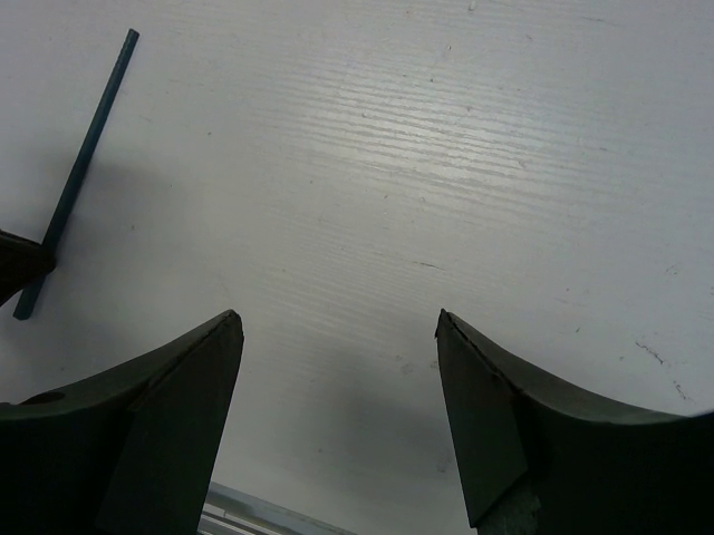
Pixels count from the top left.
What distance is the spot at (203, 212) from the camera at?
Estimated at 246 mm.
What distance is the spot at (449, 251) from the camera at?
Estimated at 223 mm.
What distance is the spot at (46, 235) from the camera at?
Estimated at 264 mm.
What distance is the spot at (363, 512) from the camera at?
Estimated at 242 mm.
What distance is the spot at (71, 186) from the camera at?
Estimated at 259 mm.
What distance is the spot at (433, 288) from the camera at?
Estimated at 226 mm.
